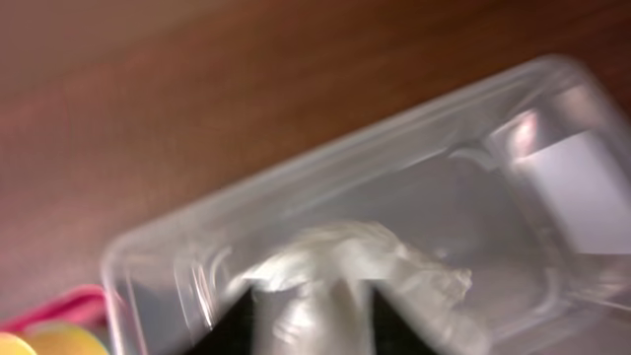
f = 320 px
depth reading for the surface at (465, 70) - 31 centimetres
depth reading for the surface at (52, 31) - 37 centimetres
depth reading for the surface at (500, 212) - 28 centimetres
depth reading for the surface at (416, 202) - 29 centimetres
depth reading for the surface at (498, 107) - 30 centimetres
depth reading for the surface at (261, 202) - 29 centimetres
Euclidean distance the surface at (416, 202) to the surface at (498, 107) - 12 centimetres
